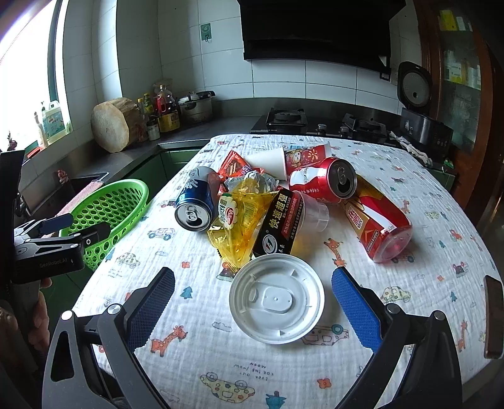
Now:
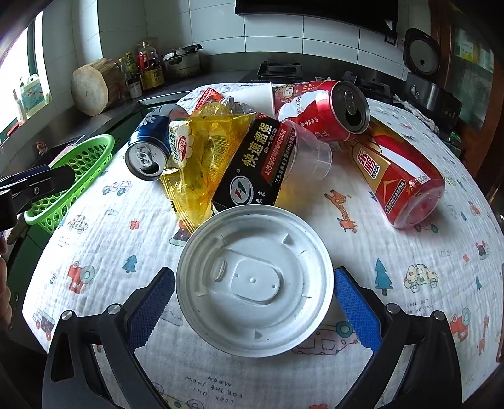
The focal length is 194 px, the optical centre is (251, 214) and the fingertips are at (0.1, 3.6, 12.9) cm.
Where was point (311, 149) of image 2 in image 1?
[314, 211]
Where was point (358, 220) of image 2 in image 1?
[347, 259]
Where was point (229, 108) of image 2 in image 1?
[256, 181]
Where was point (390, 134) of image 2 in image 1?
[372, 193]
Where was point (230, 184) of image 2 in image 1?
[262, 240]
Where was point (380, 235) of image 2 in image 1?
[363, 268]
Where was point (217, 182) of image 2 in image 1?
[253, 238]
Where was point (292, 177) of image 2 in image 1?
[301, 232]
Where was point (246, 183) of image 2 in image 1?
[272, 239]
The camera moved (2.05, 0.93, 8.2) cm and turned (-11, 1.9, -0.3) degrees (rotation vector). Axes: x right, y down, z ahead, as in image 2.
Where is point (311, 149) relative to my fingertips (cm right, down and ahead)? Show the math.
Match in image 1: (314, 211)
Lens distortion: too large to triangulate
Depth ≈ 16.8 cm
Right of the camera ≈ 5.6 cm
Down from the camera ≈ -6.0 cm
Offset = (right, down, depth) - fingertips = (5.6, -6.0, 16.8) - (0.1, 3.6, 12.9) = (5.5, -9.6, 3.9) cm
Between the fingers? no
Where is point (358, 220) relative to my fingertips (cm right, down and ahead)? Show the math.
Match in image 1: (347, 259)
Lens distortion: too large to triangulate
Depth ≈ 16.4 cm
Right of the camera ≈ 10.1 cm
Down from the camera ≈ 0.5 cm
Offset = (right, down, depth) - fingertips = (10.1, 0.5, 16.4) - (0.1, 3.6, 12.9) = (10.0, -3.1, 3.5) cm
Between the fingers? no
